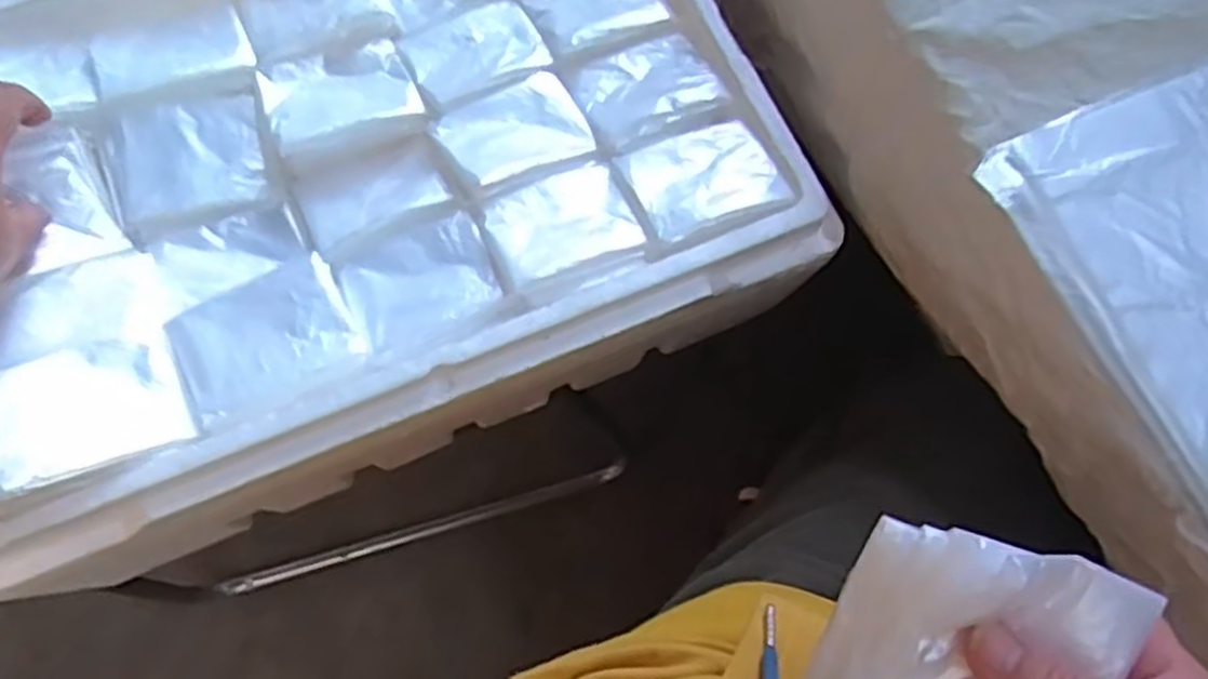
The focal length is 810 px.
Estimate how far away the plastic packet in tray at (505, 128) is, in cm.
46.7
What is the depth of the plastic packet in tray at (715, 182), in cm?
45.9
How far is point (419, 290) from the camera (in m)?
0.429
